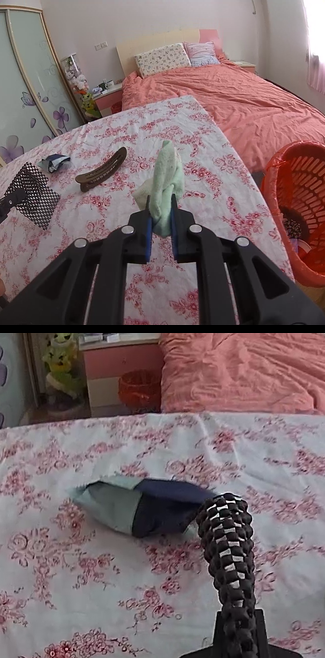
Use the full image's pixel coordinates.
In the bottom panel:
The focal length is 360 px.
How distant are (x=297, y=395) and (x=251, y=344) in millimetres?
649

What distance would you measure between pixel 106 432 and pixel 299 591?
10.60 inches

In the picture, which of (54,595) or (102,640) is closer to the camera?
(102,640)

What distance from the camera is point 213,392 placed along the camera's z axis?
1.134 meters

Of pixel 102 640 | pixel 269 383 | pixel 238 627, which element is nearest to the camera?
pixel 238 627

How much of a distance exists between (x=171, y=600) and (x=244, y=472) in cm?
15.0

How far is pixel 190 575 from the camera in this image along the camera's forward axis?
0.764 ft

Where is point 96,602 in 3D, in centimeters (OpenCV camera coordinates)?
(-4.4, 6.6, 22.2)

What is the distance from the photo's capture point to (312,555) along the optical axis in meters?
0.237

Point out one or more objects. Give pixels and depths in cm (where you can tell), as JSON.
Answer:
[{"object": "black mesh mat", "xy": [230, 549]}, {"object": "blue-grey wrapper", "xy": [141, 504], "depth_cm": 25.7}]

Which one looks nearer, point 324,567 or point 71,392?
point 324,567

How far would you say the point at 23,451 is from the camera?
1.255 feet

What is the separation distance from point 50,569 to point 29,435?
0.729ft

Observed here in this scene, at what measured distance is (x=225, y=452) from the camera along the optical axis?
344 millimetres

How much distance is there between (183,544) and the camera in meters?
0.255

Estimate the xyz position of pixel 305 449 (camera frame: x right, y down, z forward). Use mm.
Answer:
(142, -49, 344)

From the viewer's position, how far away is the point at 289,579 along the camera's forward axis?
22.2 cm

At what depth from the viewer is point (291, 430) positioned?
376 mm
